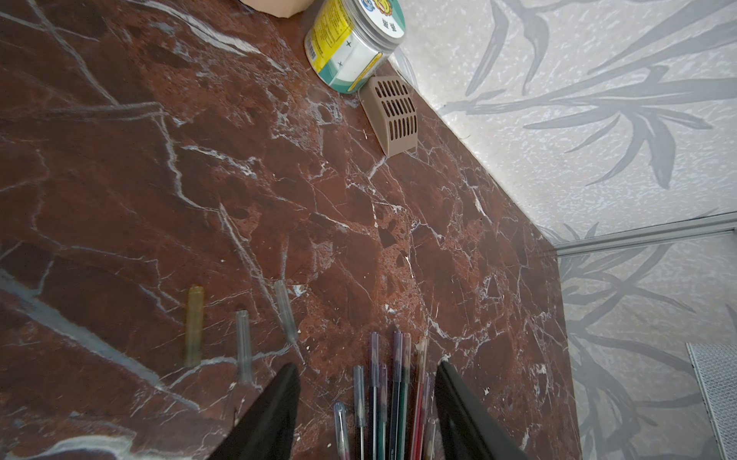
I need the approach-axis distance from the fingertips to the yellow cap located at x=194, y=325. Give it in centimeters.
6.5
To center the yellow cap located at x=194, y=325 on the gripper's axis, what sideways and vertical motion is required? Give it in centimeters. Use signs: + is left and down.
(+11.6, +4.5)
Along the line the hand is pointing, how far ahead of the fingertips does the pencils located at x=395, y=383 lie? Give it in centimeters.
10.8
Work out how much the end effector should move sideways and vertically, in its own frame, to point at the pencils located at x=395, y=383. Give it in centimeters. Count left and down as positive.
(-3.1, +16.6)
